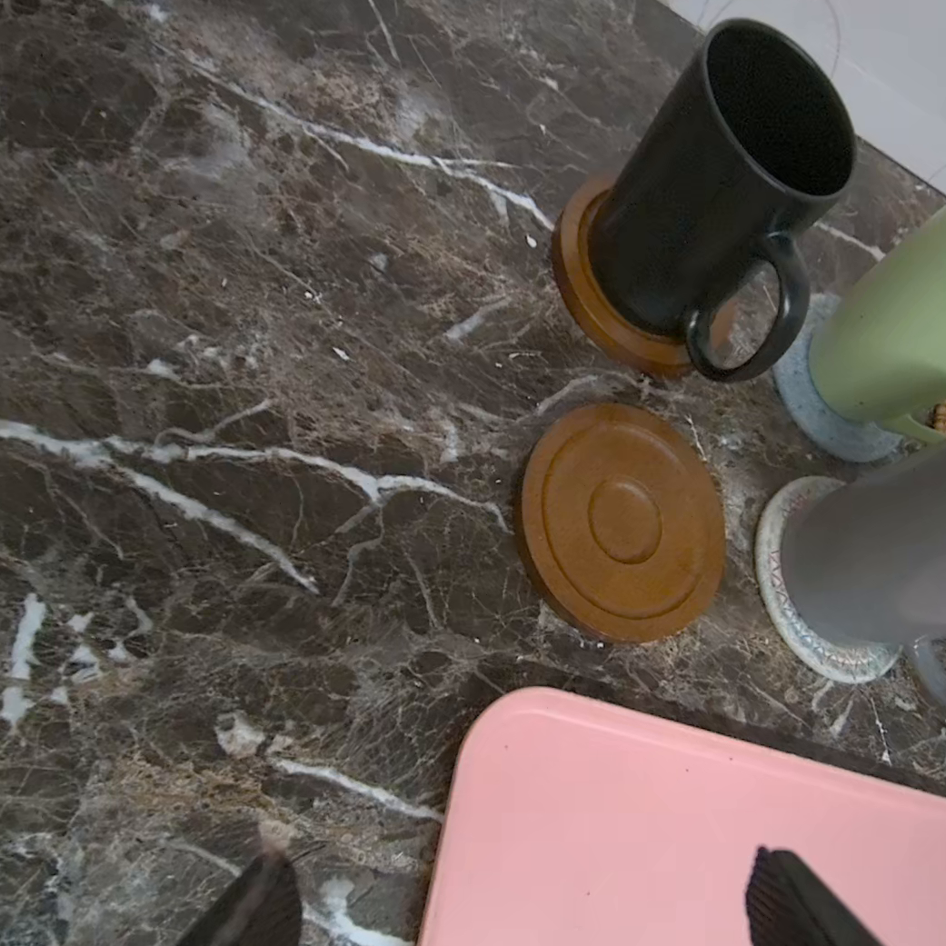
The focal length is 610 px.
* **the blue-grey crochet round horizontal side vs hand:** right
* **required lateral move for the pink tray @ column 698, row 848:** right
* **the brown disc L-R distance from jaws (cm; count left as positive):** -3.5
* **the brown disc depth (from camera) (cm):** 31.0
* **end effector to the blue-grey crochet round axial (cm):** 29.4
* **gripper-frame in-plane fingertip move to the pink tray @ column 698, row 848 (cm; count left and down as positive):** (-7.7, 14.5)
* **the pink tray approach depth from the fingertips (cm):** 12.1
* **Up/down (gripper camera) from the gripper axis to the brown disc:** up
